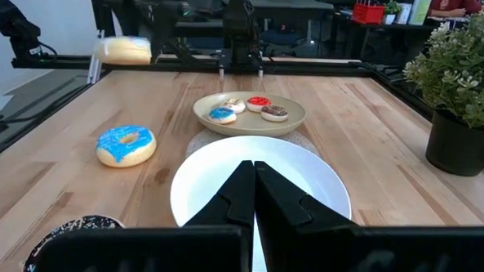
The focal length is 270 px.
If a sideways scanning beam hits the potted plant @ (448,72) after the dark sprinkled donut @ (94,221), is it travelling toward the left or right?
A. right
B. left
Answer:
A.
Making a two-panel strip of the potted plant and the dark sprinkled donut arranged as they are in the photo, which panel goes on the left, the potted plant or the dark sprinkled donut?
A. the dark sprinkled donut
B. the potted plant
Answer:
A.
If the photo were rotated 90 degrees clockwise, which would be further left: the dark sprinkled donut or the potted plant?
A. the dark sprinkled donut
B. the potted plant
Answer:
A.
